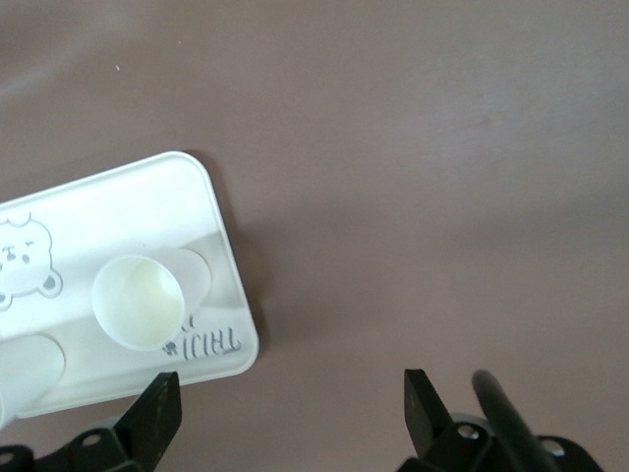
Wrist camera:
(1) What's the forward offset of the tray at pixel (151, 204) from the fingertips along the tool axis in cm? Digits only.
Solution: 20.7
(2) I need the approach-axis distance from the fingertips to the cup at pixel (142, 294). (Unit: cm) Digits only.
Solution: 16.9
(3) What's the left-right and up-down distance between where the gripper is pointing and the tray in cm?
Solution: left 14.4 / up 6.8
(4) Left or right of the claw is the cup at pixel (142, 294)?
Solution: left
